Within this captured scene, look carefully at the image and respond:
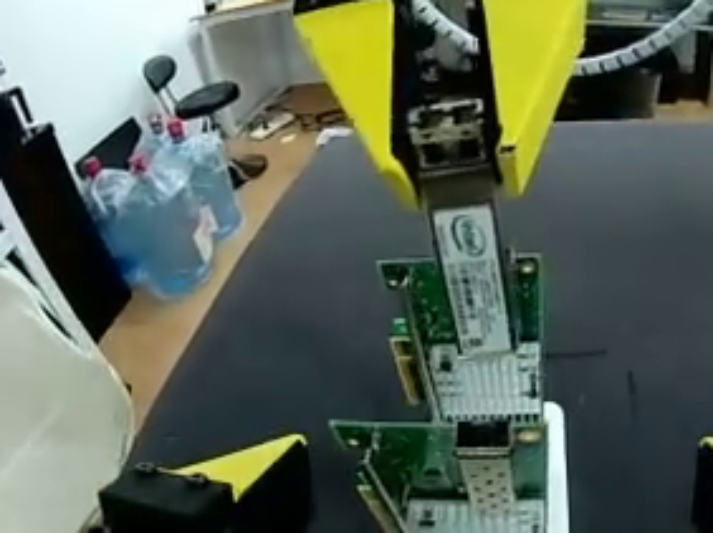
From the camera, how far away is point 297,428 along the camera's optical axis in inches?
13.61

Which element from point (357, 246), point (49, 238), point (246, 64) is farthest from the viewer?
point (246, 64)

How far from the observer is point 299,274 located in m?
0.477

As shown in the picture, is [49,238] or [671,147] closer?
[671,147]

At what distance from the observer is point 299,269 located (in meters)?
0.482

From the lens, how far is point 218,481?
84 mm

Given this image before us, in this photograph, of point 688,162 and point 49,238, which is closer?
point 688,162

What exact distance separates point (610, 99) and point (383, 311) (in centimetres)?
208.1

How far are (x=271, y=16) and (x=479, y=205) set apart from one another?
3.451 m

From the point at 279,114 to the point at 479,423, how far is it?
3083 mm

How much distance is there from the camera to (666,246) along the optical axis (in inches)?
15.21

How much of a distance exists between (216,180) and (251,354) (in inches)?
65.07

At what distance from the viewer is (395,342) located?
242 millimetres

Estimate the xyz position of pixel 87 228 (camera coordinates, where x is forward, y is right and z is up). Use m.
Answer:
(1.749, -0.988, 0.124)

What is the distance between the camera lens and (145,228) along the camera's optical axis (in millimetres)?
1755

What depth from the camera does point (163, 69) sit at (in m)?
2.233

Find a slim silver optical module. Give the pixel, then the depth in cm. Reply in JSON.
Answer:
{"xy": [469, 253], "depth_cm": 12.6}

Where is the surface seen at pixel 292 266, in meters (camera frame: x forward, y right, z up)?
(0.490, -0.060, 0.000)
